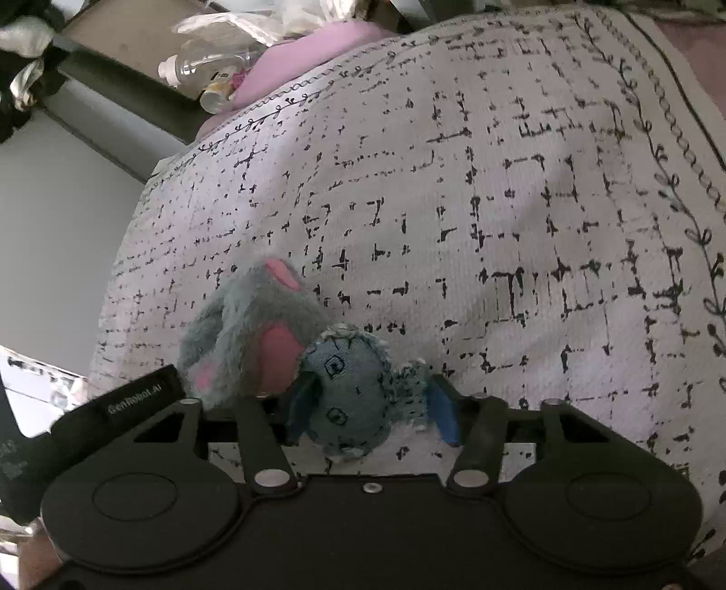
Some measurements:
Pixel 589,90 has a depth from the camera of 16.0 centimetres.
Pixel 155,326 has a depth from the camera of 31.3 centimetres.
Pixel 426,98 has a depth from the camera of 21.9 centimetres.
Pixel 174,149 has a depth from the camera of 108.2 centimetres.
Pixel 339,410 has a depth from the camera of 12.5 centimetres.
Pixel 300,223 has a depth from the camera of 23.7 centimetres.
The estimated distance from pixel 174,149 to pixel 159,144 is 7.1 centimetres.
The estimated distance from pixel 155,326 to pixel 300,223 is 21.5 centimetres.
